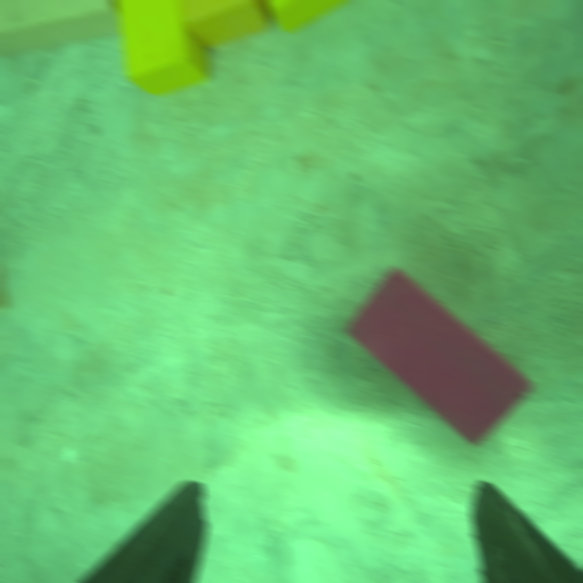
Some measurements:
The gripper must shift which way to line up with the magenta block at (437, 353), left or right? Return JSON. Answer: {"answer": "right"}
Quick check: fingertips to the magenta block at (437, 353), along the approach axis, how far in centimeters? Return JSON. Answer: {"answer_cm": 3.5}
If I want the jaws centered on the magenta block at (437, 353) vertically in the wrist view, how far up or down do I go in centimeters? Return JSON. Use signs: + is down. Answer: {"down_cm": -2.2}
